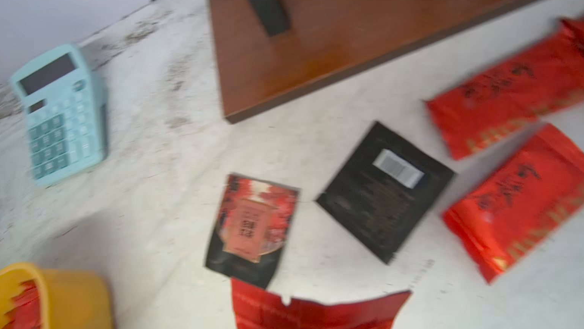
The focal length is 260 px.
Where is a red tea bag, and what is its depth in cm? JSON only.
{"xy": [545, 78], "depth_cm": 18.8}
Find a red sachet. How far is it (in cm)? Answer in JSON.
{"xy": [538, 189], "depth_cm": 17.7}
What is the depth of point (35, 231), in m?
0.33
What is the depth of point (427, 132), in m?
0.22
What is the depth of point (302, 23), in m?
0.25
